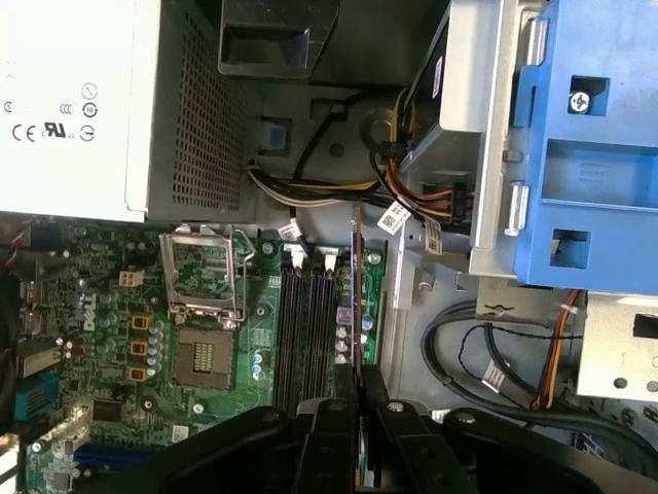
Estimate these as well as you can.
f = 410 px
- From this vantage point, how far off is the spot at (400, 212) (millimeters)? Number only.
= 243
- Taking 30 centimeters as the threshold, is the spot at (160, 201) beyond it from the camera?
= nope
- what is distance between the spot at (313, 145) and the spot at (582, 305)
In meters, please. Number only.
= 0.191
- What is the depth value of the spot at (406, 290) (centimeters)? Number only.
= 27.8
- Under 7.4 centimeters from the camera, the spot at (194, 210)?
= nope
